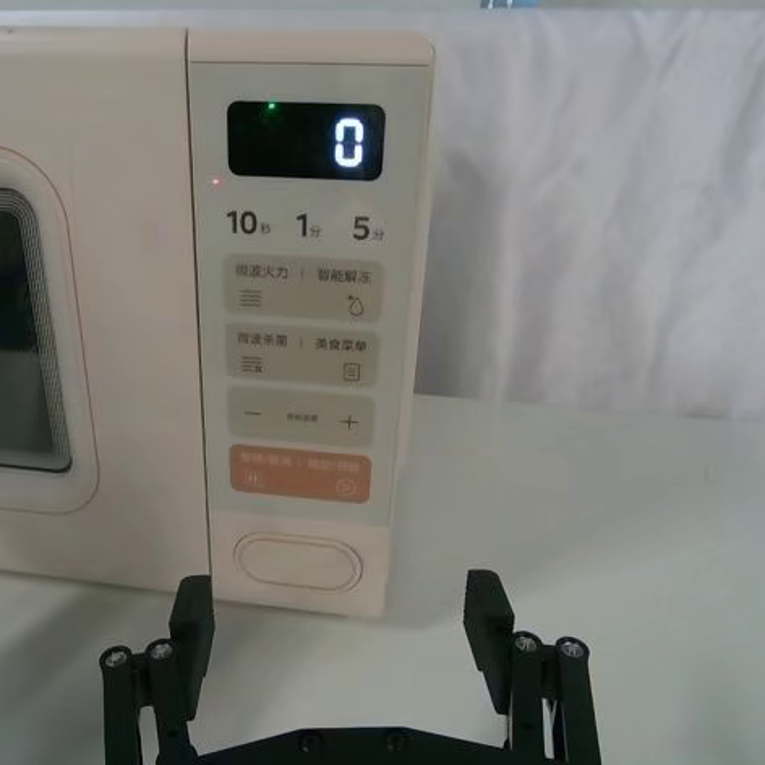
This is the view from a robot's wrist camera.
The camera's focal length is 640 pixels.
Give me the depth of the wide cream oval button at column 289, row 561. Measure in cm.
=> 28.5
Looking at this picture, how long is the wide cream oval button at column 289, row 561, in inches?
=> 2.2
